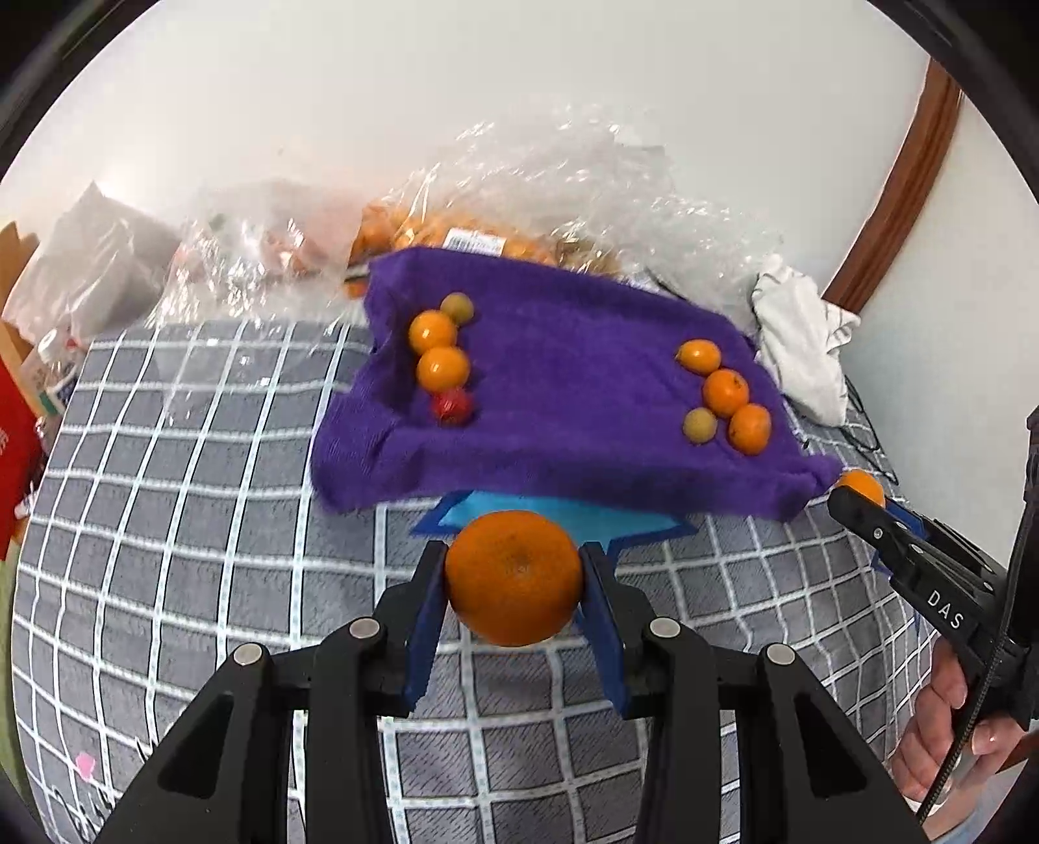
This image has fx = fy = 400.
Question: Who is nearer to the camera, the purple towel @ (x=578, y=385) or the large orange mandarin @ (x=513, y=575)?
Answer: The large orange mandarin

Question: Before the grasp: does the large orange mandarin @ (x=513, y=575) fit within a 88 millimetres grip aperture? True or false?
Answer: True

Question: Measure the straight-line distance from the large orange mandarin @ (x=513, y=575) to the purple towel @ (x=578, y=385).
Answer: About 21.6 centimetres

